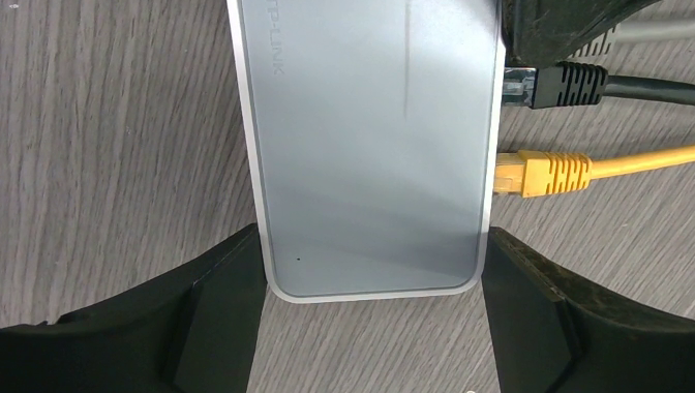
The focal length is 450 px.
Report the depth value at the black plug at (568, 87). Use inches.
4.9 inches.

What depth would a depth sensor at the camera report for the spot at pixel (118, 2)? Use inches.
5.0 inches.

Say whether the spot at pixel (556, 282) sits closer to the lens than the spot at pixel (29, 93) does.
Yes.

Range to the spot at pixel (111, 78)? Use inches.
5.3 inches.

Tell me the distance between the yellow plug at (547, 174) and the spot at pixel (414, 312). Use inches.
3.0 inches.

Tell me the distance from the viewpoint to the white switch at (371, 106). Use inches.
4.6 inches.

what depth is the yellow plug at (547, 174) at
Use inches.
5.3 inches.

